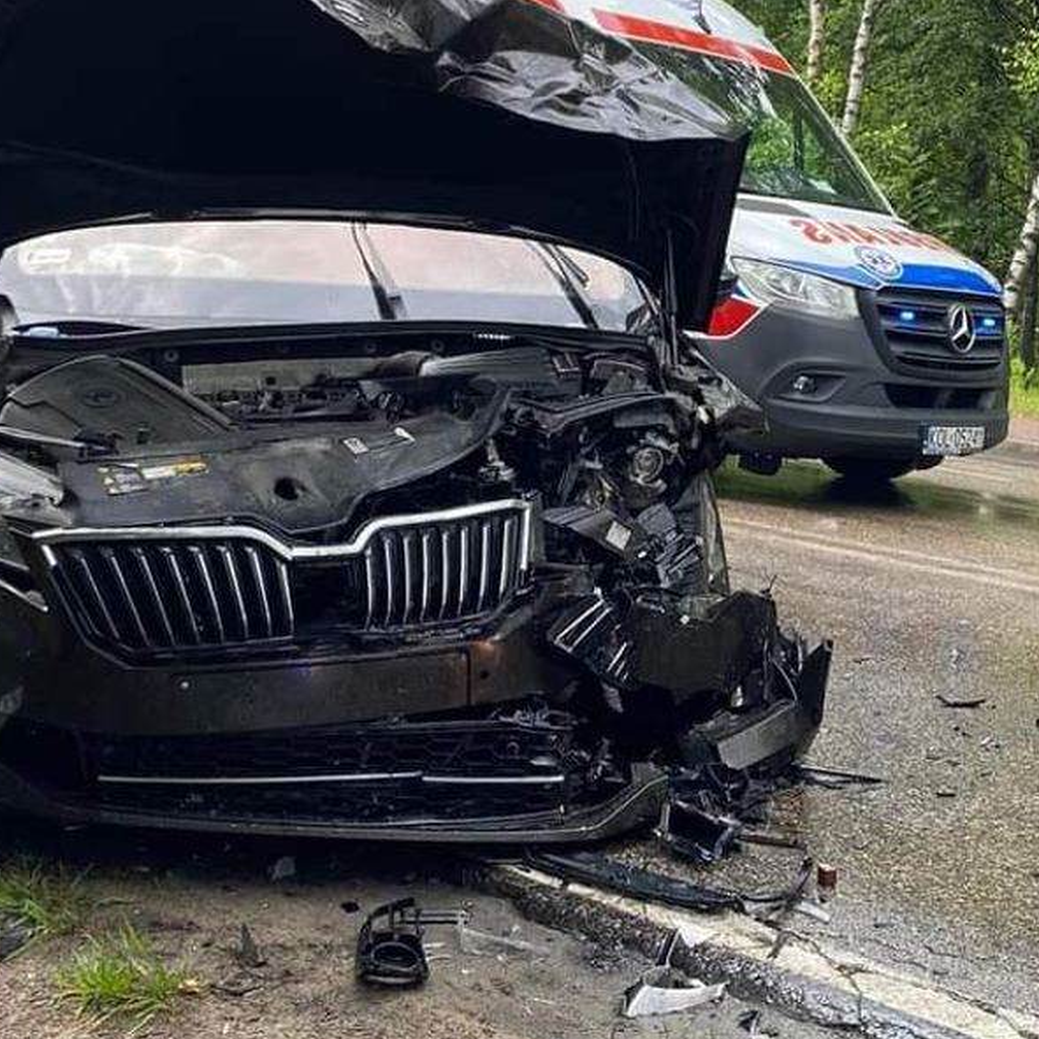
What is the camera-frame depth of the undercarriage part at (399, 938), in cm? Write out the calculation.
Edge pixels: (359, 927), (456, 927)
Actual size across the line of sight: about 17.8 cm
Apparent size = 456 - 359 = 97 px
Focal length: about 1790 px
Distance = focal length * actual size / apparent size = 1790 * 17.8 / 97 = 328.5 cm
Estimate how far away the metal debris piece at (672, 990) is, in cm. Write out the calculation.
Edge pixels: (620, 1005), (725, 988)
Actual size across the line of sight: about 19.5 cm
Apparent size = sqrt((725 - 620)^2 + (1005 - 988)^2) = 106 px
Distance = focal length * actual size / apparent size = 1790 * 19.5 / 106 = 329.3 cm
